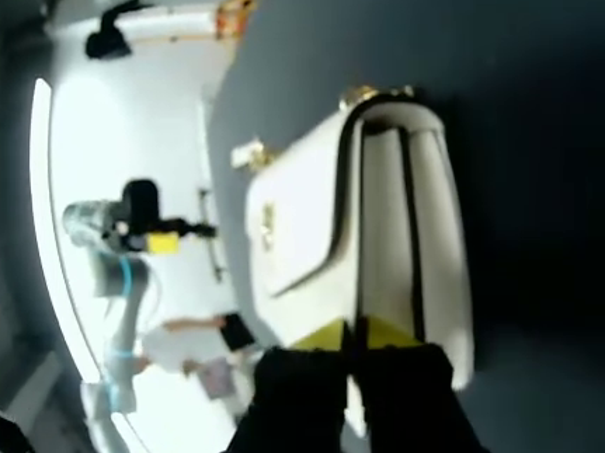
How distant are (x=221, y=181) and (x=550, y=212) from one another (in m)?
0.823

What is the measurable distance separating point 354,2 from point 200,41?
328.2 cm

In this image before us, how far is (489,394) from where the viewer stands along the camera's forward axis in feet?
0.395

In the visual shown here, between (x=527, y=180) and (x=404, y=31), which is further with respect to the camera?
(x=404, y=31)

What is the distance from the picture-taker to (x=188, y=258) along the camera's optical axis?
2.597 m

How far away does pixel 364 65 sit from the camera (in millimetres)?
168

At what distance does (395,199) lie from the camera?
0.126 metres

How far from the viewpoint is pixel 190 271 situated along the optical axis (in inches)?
101.97

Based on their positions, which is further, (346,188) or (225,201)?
(225,201)

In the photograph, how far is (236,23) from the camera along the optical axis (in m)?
2.762

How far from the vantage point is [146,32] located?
2359mm

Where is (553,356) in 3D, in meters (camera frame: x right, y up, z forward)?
(0.103, -0.060, 0.085)

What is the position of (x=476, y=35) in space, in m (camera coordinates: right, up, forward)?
(0.071, 0.081, 0.092)

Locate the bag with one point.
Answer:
(367, 220)

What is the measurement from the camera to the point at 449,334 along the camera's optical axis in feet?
0.393

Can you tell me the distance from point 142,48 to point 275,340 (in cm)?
314.4

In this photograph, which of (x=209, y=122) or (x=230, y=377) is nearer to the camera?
(x=209, y=122)

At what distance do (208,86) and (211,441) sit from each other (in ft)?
11.788
